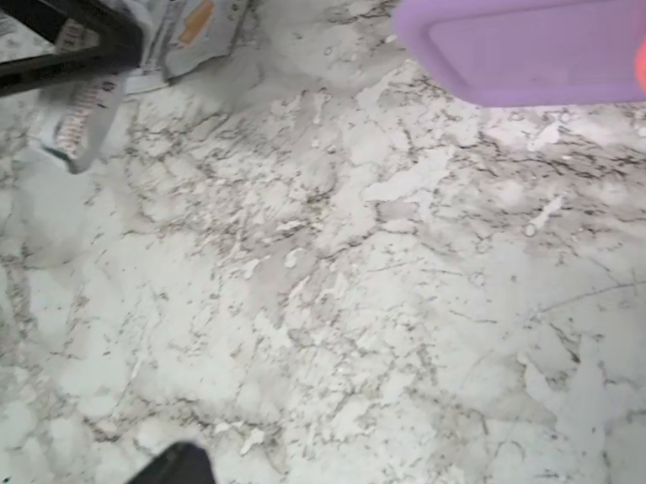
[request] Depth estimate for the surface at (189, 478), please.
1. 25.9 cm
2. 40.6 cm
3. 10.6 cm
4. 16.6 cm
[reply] 3
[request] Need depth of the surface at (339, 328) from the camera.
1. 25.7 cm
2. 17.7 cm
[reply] 1
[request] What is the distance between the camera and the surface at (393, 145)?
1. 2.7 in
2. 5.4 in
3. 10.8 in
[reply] 3
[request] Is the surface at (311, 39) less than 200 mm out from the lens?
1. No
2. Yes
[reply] 1
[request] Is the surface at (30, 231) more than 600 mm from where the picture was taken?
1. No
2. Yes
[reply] 1
